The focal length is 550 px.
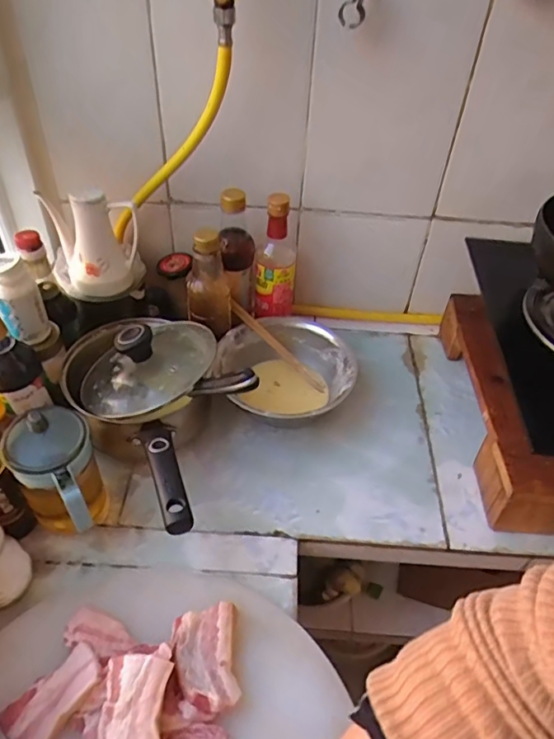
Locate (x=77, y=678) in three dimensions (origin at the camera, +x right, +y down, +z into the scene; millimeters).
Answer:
(-187, 290, 513)

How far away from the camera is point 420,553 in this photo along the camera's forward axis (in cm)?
69.3

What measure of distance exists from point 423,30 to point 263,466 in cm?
56.5

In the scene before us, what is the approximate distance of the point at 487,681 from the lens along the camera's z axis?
30.0cm

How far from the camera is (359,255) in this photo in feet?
3.15

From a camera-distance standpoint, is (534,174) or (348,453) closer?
(348,453)

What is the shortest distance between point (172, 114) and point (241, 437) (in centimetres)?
46.6

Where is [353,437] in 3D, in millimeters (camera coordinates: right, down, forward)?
(111, 99, 798)

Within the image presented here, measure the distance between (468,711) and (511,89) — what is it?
75.5 cm

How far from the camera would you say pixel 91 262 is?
784 mm

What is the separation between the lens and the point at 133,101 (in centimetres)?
77.1

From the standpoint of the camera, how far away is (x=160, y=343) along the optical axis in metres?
0.77

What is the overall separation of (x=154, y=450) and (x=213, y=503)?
13.6cm

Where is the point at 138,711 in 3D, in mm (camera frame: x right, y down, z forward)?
(-121, 300, 480)

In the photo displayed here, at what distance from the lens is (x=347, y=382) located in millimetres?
787

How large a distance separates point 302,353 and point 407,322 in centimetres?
24.2

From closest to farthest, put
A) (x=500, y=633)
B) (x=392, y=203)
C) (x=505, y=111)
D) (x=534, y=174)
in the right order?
(x=500, y=633)
(x=505, y=111)
(x=534, y=174)
(x=392, y=203)

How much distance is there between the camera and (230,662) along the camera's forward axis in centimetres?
53.1

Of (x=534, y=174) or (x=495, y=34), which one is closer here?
(x=495, y=34)

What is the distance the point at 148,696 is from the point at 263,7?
80.9 centimetres

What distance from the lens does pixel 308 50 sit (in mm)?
739

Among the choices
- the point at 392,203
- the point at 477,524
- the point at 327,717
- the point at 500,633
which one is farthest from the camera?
the point at 392,203

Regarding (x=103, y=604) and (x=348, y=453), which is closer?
(x=103, y=604)
